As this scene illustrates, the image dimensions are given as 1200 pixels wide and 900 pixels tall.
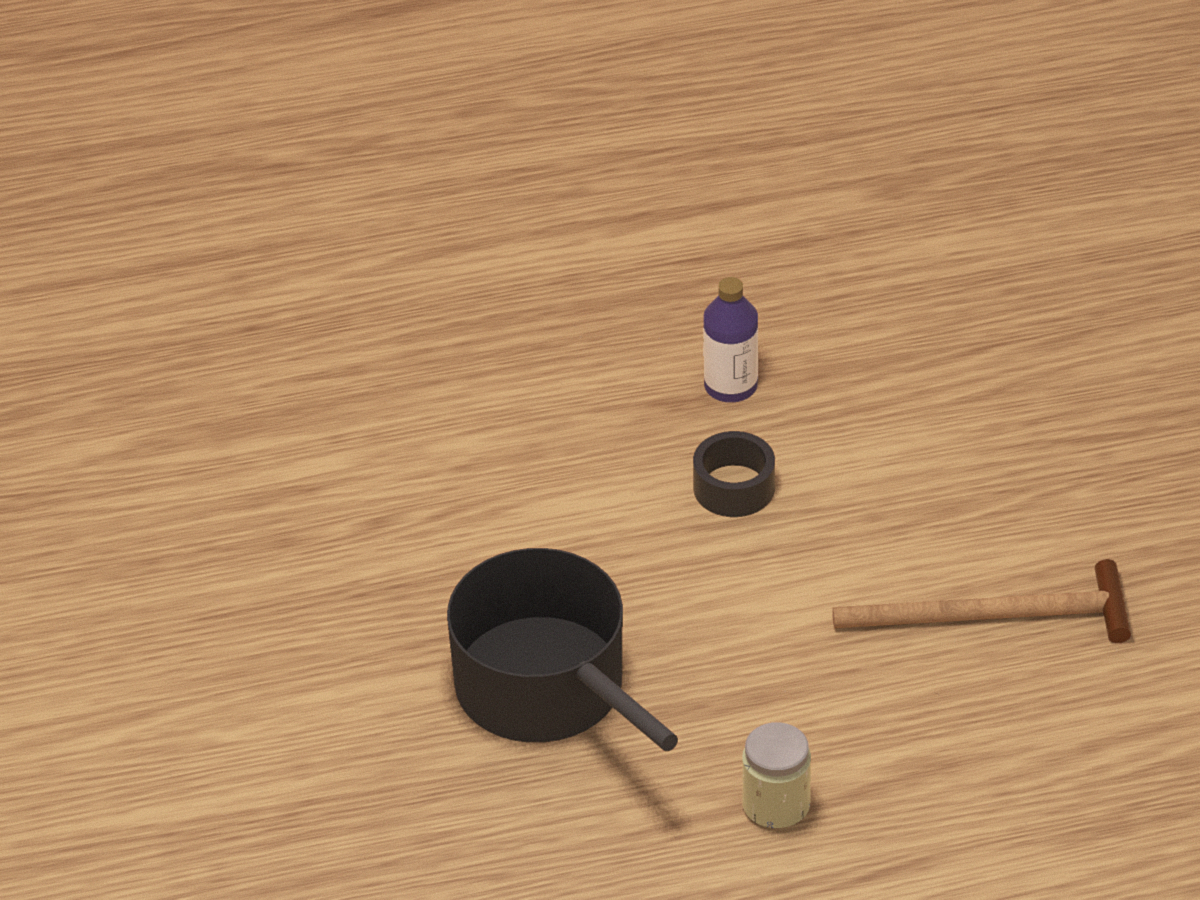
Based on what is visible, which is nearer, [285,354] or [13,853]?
[13,853]

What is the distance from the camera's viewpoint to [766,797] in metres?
4.669

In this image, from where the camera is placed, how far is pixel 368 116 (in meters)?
5.591

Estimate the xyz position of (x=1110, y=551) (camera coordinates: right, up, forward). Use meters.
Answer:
(0.603, -0.120, 4.999)

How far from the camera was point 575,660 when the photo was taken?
4.890 meters

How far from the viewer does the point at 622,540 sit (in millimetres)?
5030

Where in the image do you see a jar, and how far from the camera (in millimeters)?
(776, 775), 4644 millimeters

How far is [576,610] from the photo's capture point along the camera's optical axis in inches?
193.53

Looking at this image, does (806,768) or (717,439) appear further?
(717,439)

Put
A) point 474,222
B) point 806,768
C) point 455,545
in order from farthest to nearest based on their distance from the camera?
point 474,222 > point 455,545 > point 806,768

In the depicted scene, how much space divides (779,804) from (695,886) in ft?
0.427

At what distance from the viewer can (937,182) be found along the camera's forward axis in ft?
17.953

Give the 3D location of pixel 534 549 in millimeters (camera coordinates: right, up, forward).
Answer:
(-75, -114, 4863)

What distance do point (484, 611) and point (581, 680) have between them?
0.211 m

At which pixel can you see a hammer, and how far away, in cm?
(1003,607), 490.9 cm

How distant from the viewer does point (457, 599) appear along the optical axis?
4.833 m

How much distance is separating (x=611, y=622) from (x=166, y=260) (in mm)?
892

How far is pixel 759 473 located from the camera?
16.524ft

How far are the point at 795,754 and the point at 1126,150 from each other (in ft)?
3.995
